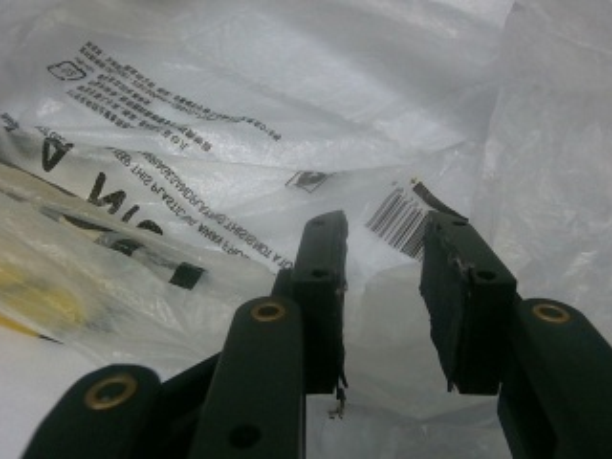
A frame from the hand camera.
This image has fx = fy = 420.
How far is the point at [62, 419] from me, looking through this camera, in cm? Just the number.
5.4
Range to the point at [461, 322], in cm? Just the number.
7.3
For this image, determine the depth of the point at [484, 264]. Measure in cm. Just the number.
7.5
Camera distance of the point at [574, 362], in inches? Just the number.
2.2
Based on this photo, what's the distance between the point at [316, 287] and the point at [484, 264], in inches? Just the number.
1.2
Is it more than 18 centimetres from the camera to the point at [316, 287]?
No
